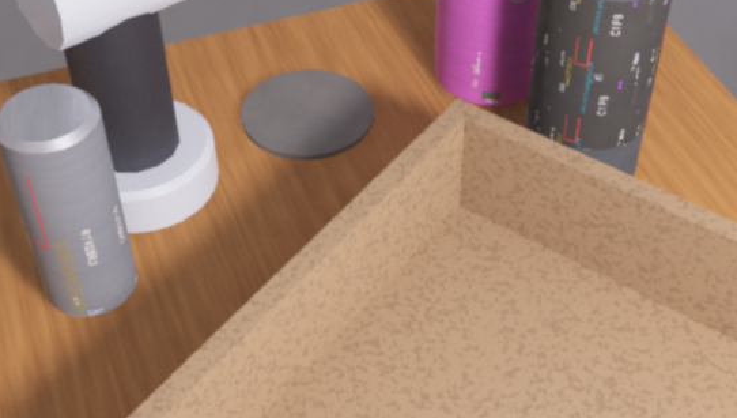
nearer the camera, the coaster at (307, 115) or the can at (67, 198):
the can
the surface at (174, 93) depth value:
81.9 centimeters
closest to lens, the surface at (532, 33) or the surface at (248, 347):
the surface at (248, 347)
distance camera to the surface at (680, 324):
66.1 centimeters
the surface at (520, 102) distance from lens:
80.9 centimeters
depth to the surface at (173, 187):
70.6 centimeters
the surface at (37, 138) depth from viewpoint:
58.5 centimeters
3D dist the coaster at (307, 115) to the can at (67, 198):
22.7 centimeters
